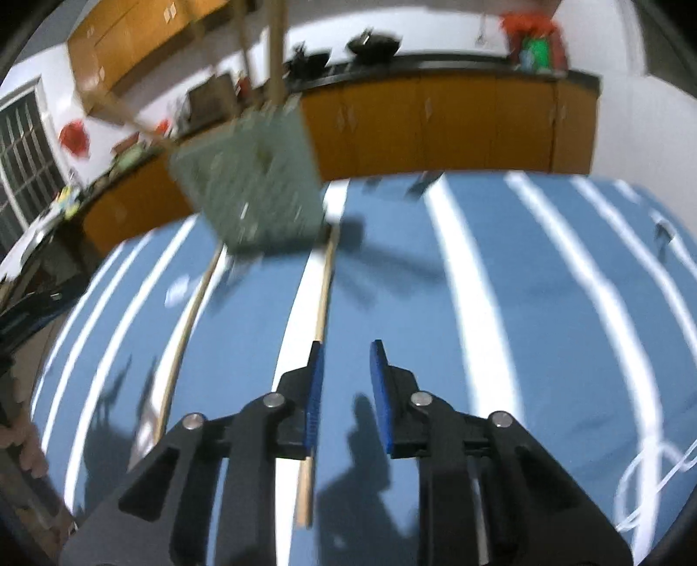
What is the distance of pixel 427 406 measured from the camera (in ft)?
0.24

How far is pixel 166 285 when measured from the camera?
11.52 inches

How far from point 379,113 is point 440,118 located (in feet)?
1.01

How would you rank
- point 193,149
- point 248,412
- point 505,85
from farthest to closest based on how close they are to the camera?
point 505,85 > point 193,149 > point 248,412

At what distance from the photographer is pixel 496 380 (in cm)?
14.1

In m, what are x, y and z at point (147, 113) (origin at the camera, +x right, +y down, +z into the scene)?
(-1.734, -1.482, 1.465)

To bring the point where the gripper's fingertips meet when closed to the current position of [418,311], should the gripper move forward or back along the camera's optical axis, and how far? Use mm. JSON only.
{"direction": "forward", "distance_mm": 63}

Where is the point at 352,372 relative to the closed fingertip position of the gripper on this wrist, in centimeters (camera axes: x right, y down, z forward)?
(0.3, 2.1, 4.0)

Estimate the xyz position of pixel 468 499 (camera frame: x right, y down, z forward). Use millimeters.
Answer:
(27, 47, 40)

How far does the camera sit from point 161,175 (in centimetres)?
136.5

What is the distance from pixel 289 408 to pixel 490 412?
4.78 inches

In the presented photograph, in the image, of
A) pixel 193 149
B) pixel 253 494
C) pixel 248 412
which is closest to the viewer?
pixel 253 494

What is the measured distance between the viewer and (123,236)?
130.0cm

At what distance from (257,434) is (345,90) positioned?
53.79 inches

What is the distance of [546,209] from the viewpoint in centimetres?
24.8

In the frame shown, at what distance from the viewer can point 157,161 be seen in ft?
4.22

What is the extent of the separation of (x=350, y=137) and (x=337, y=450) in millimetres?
1373

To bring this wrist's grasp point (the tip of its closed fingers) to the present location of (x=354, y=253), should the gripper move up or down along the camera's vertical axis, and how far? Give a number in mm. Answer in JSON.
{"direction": "up", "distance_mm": 65}

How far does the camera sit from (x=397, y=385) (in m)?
0.09

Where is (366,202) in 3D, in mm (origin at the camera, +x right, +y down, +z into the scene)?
(24, -99, 316)

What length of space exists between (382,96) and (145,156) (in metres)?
1.53

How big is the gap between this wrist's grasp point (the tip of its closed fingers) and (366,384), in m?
0.04

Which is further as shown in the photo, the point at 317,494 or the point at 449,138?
the point at 449,138

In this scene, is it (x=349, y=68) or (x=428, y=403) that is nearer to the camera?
(x=428, y=403)

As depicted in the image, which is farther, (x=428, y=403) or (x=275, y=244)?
(x=275, y=244)

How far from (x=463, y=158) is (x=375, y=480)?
1.50m

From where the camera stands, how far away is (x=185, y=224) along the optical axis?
0.40 meters
